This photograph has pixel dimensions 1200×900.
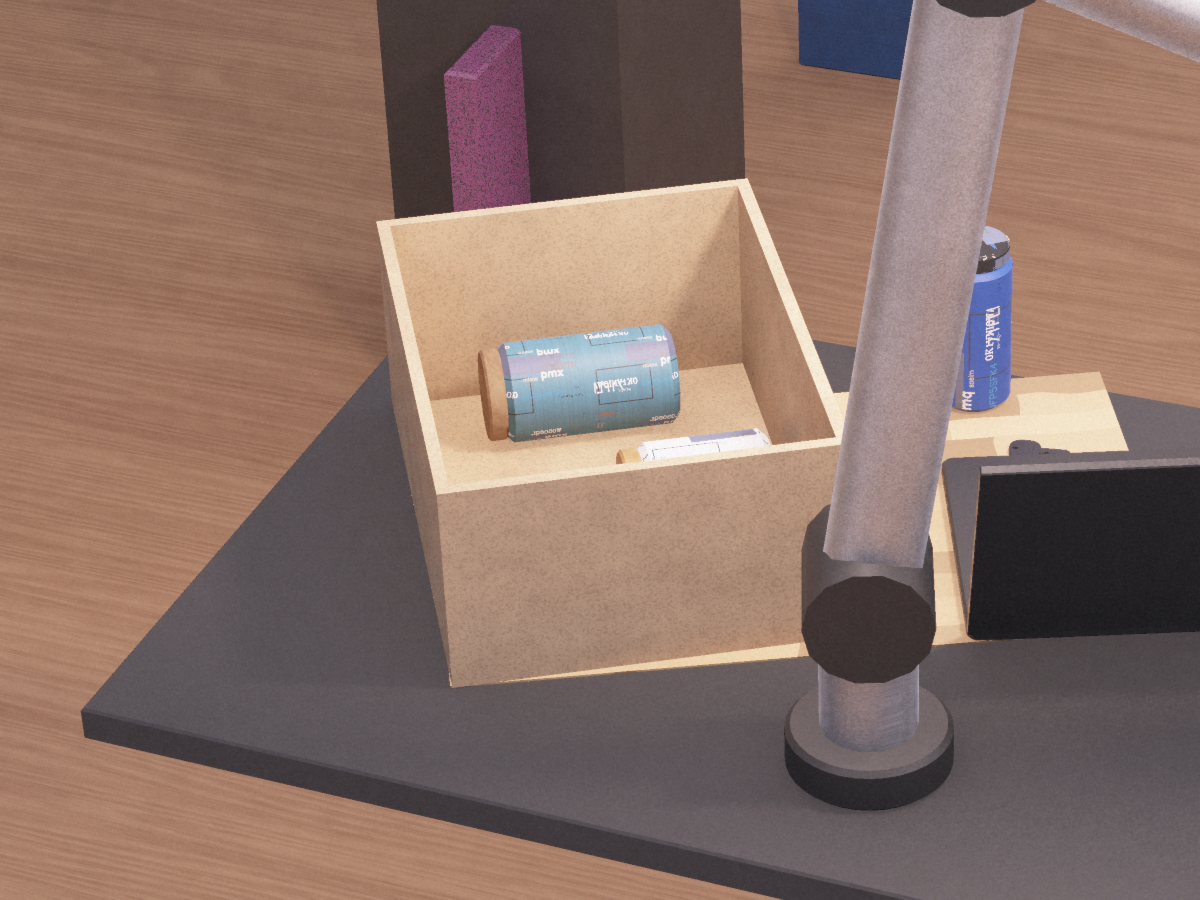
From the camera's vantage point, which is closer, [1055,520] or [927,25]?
[927,25]

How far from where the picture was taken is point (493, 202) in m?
4.26

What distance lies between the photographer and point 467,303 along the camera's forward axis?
3.06 m

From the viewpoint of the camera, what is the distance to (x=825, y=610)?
2.55 metres

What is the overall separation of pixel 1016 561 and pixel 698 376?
481mm

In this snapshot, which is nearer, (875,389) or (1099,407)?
(875,389)

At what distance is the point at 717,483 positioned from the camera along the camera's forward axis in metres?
2.71

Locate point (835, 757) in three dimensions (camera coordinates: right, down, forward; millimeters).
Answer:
(163, 213, 2631)

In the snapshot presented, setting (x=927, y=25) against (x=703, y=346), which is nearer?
(x=927, y=25)

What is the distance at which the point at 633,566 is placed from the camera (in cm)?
274.2

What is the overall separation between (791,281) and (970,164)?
94.59 inches

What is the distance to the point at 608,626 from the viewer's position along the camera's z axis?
108.93 inches

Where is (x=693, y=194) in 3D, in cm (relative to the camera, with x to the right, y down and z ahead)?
(7.5, -20.4, 303.5)

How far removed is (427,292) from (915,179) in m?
0.74

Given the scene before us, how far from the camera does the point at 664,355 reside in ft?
9.86

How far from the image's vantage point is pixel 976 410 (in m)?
3.05

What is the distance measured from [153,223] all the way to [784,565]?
2365 mm
